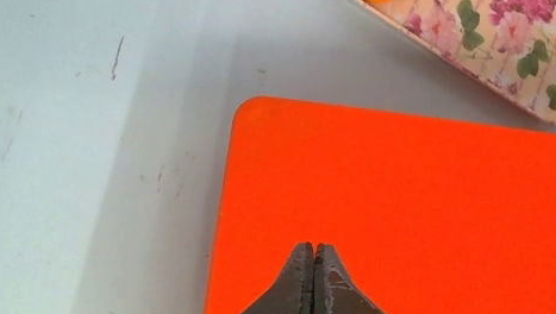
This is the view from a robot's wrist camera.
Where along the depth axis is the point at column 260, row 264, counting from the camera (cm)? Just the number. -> 24.9
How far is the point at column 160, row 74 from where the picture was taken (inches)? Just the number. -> 12.2
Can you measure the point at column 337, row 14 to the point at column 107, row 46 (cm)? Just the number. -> 14.5
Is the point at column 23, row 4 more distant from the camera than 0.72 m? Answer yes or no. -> no
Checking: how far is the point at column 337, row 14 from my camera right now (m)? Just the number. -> 0.344
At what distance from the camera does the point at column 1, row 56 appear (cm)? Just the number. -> 28.9
